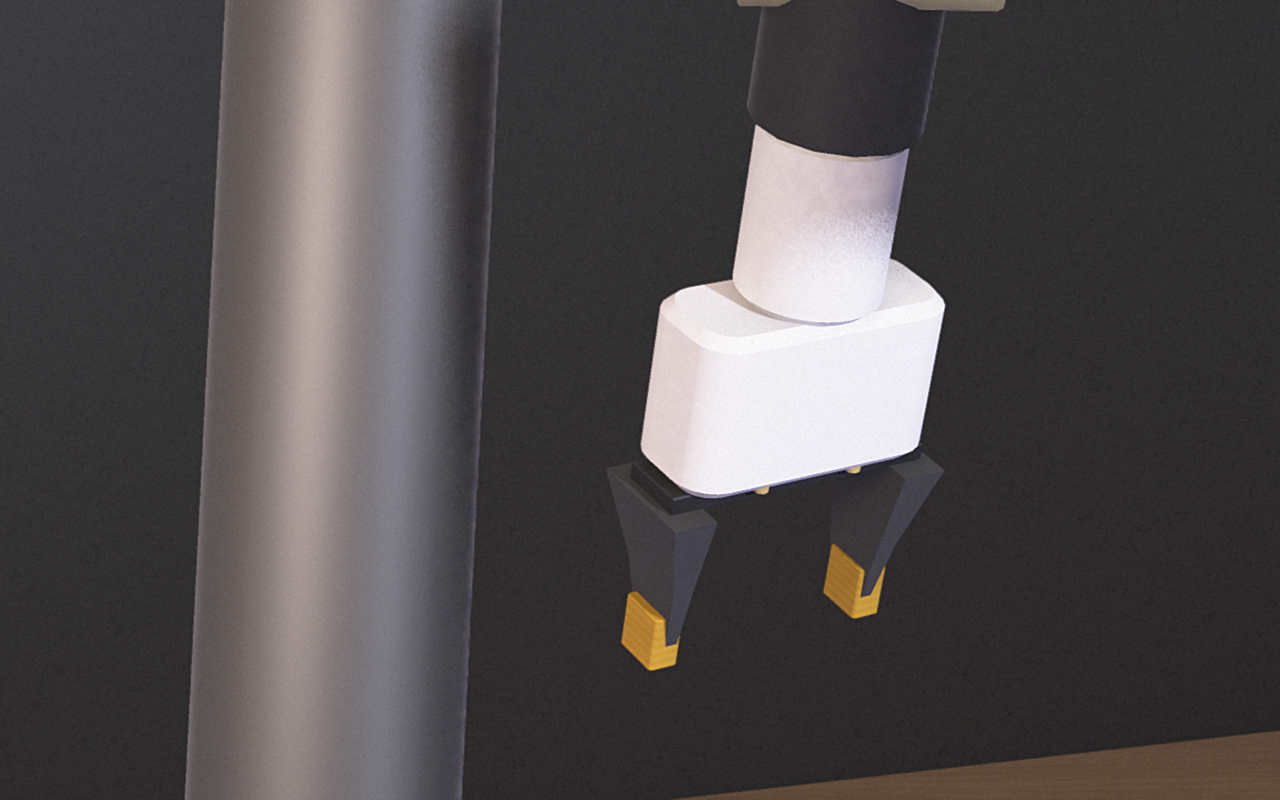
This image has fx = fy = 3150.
Query: Which one is less deep in the scene, point [82, 14] or point [438, 270]? Tell me briefly.
Result: Point [438, 270], I think.
Query: Say whether point [829, 520] sits closer to the lens than point [698, 297] does. True or false?
Result: False
Query: What distance separates point [993, 20] from the camera? No need to be exact. Answer in a sentence.
Result: I'd say 15ft.
